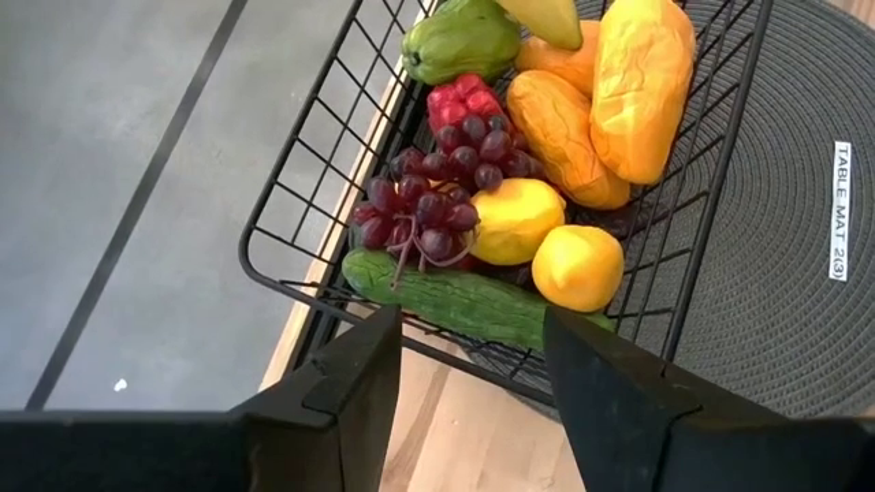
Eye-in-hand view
> Compared with the red pepper at pixel <462, 97>, does the cucumber at pixel <479, 306> have more room between it and the photo's bottom edge?
no
> Pushing a blind up over this picture from the bottom, which disappears first: the green fruit at pixel <462, 41> or the cucumber at pixel <479, 306>?
the cucumber
